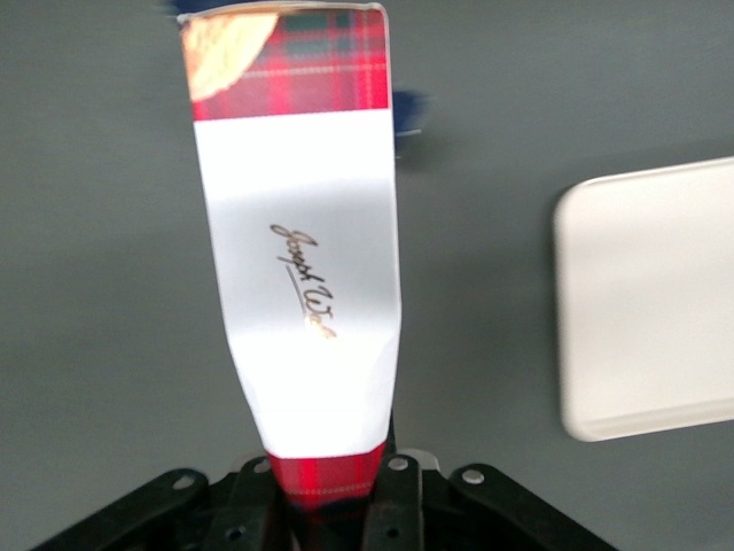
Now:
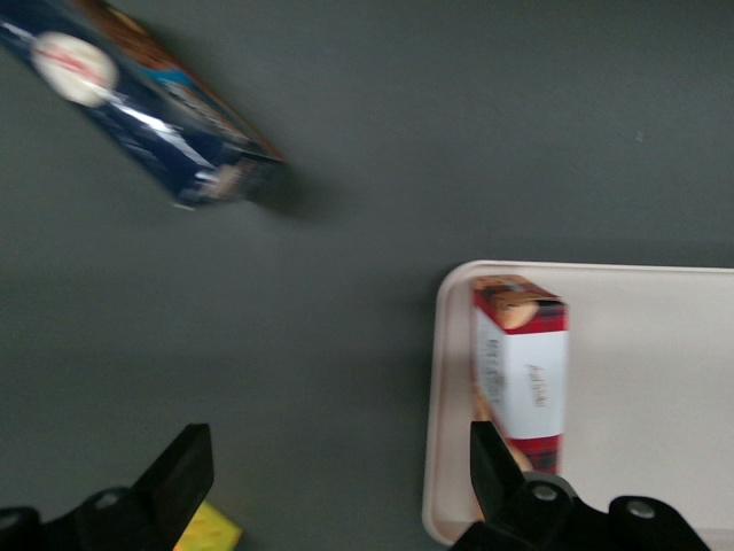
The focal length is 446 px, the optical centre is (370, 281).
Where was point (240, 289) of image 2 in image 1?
[422, 242]
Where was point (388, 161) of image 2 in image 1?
[536, 102]
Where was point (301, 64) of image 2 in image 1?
[453, 31]
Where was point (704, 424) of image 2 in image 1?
out of view
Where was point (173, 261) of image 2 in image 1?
hidden
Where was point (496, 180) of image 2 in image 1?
[630, 101]
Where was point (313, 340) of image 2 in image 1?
[489, 275]
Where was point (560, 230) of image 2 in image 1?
[689, 133]
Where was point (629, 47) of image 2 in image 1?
out of view
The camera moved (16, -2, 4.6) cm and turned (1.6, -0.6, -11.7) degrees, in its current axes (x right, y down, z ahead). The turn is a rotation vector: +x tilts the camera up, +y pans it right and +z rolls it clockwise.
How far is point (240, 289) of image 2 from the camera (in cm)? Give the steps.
Same point in image 1: (422, 242)
Lens distortion: small
Without the rotation = (422, 242) rotated by (-1.6, 0.6, 11.7) degrees = (432, 266)
Parallax in x = 432 - 240 = 192 px
Pixels from centre = 432 - 370 = 62 px
Depth = (focal length * move right - pixels from centre * move ahead) / parallax = (446 * 16 - 62 * 4.6) / 192 = (7136 - 285.2) / 192 = 6850.8 / 192 = 35.7 cm
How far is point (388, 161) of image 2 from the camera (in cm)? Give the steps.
Same point in image 1: (536, 102)
Lens distortion: small
Without the rotation = (536, 102) rotated by (-1.6, 0.6, 11.7) degrees = (571, 153)
Parallax in x = 571 - 388 = 183 px
Pixels from centre = 571 - 370 = 201 px
Depth = (focal length * move right - pixels from centre * move ahead) / parallax = (446 * 16 - 201 * 4.6) / 183 = (7136 - 924.6) / 183 = 6211.4 / 183 = 33.9 cm
